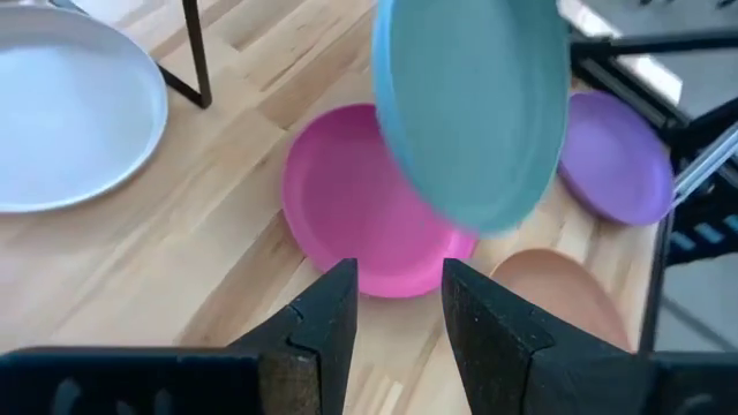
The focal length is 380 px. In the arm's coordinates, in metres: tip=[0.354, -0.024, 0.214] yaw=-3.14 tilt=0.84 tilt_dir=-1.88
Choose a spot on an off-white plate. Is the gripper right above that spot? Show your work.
Off-white plate: at (83, 88)
Where the gripper would land: (295, 345)
Offset right in the picture ≈ -0.202 m
Offset up in the picture ≈ 0.202 m
Picture right, in the arm's axes = (cos(yaw), sin(yaw)) = (cos(-3.14), sin(-3.14)) = (-1.000, -0.002)
Picture up, in the arm's axes = (-sin(yaw), cos(yaw)) = (0.002, -1.000)
Move = offset right × picture right + offset up × picture up = -0.202 × (-1.000, -0.002) + 0.202 × (0.002, -1.000) = (0.202, -0.202) m
Goal = tip + move = (0.354, -0.024) + (0.202, -0.202) = (0.556, -0.226) m
Length of the move = √(0.202² + (-0.202)²) = 0.286 m
Lined up (within 0.02 m)? 0.286 ≥ 0.02, so no
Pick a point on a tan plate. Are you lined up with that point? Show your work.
Tan plate: at (539, 274)
Where the gripper would land: (295, 345)
Offset right in the picture ≈ 0.257 m
Offset up in the picture ≈ 0.079 m
Picture right, in the arm's axes = (cos(yaw), sin(yaw)) = (cos(-3.14), sin(-3.14)) = (-1.000, -0.002)
Picture up, in the arm's axes = (-sin(yaw), cos(yaw)) = (0.002, -1.000)
Move = offset right × picture right + offset up × picture up = 0.257 × (-1.000, -0.002) + 0.079 × (0.002, -1.000) = (-0.257, -0.080) m
Goal = tip + move = (0.354, -0.024) + (-0.257, -0.080) = (0.097, -0.104) m
Length of the move = √((-0.257)² + (-0.080)²) = 0.269 m
Lined up (within 0.02 m)? 0.269 ≥ 0.02, so no
